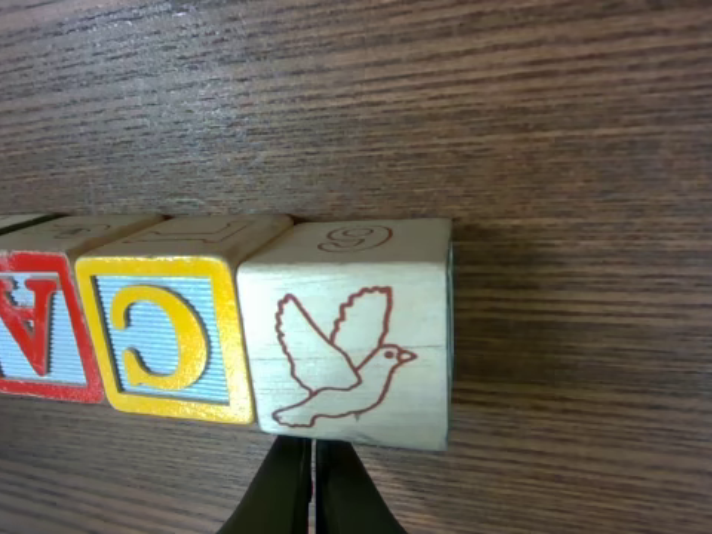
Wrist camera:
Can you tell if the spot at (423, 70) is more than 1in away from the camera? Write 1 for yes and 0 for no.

1

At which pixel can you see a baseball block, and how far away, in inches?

not in view

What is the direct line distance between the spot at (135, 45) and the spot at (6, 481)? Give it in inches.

about 5.6in

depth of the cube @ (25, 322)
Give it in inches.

about 3.2in

